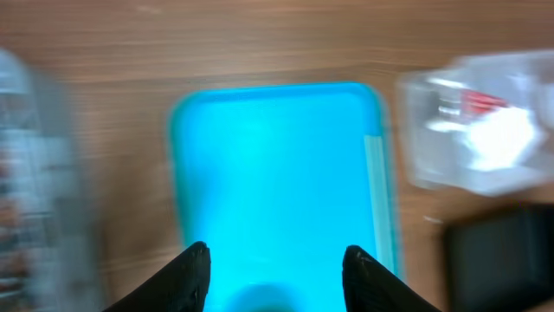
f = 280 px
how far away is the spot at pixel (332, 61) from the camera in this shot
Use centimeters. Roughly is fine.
The depth is 40 cm.
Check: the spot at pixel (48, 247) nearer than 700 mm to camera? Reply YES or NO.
YES.
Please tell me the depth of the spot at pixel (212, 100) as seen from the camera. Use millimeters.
It's roughly 351 mm from the lens.
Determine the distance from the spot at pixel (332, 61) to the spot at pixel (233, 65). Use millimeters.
approx 141 mm
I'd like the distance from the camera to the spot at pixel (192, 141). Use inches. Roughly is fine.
About 14 in.
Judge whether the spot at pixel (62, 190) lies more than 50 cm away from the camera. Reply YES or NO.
NO.
